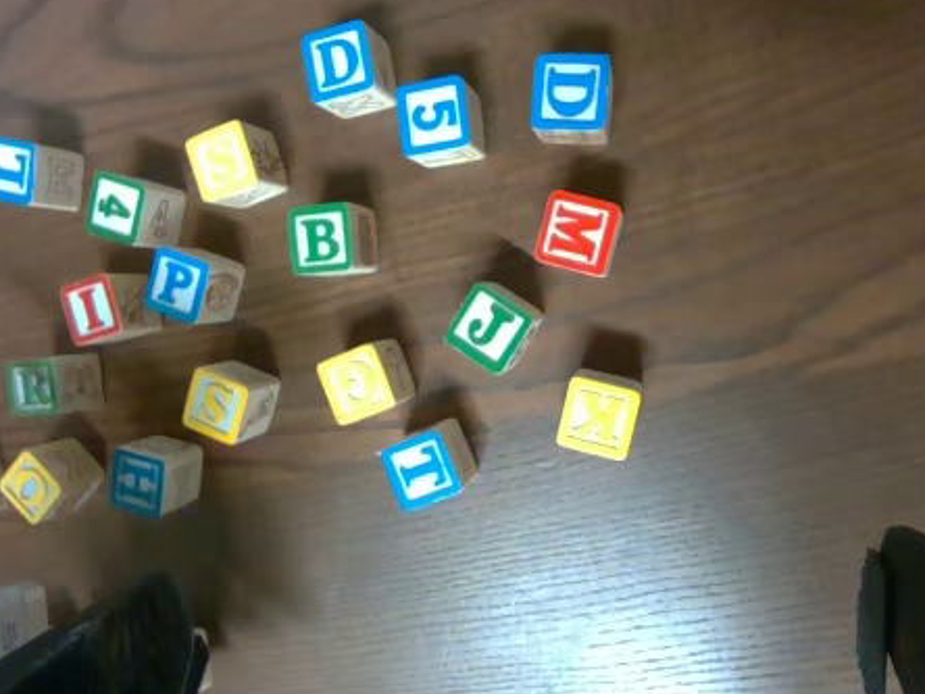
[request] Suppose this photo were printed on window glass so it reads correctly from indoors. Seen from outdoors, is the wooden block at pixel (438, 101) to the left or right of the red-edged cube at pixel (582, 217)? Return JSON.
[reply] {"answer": "right"}
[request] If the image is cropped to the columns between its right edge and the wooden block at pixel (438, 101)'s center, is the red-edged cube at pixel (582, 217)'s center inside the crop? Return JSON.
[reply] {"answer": "yes"}
